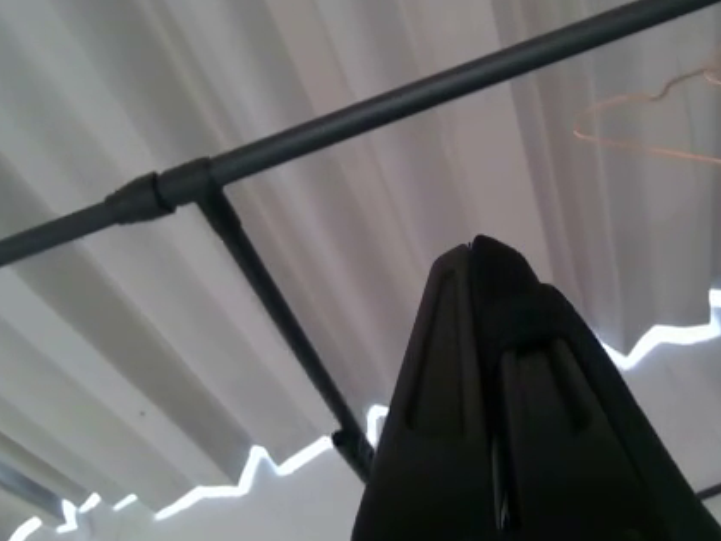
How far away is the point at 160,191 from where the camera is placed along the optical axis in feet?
1.48

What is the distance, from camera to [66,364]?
1.29 meters

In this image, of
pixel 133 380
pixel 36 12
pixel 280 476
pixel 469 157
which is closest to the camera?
pixel 36 12

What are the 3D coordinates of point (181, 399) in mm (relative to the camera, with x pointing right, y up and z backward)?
(-429, -314, -1420)

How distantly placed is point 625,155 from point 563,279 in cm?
33.1

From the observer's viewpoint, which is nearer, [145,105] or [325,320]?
[145,105]

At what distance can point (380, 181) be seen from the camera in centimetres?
112.4

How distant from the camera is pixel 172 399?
142.4cm

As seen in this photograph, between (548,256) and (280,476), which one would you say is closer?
(548,256)

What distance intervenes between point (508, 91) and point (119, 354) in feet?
3.27

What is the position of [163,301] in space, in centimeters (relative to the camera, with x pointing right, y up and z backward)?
(-41.1, -6.6, -124.9)

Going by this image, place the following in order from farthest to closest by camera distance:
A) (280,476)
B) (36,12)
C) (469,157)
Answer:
1. (280,476)
2. (469,157)
3. (36,12)

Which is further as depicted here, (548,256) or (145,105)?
(548,256)

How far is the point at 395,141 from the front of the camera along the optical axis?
107.5 centimetres

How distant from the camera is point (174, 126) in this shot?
98.7 cm

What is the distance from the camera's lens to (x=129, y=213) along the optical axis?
453 millimetres

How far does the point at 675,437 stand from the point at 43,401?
1.49 m

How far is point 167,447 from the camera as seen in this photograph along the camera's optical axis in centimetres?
151.6

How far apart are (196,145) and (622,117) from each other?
815mm

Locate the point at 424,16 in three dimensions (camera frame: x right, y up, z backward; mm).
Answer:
(108, 418, -919)

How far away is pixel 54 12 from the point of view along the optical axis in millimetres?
846

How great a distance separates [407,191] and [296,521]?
912 millimetres

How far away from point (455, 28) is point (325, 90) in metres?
0.24
